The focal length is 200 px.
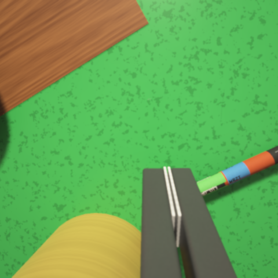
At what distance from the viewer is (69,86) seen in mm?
124

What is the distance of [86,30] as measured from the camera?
119 millimetres

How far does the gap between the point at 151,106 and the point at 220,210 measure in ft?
0.26

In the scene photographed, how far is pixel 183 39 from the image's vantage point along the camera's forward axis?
0.11m

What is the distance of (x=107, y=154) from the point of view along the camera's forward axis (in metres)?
0.12

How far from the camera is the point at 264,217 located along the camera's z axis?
11.9cm

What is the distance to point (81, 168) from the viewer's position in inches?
5.04

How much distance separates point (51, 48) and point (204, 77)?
0.309ft

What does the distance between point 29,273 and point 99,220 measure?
44mm

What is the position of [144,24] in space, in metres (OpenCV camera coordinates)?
(0.004, -0.067, 0.116)

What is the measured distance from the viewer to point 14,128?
130mm

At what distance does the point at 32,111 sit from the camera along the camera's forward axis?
0.418 feet

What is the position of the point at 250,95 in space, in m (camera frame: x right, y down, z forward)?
(0.065, -0.026, 0.114)

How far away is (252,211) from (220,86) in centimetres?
8.0
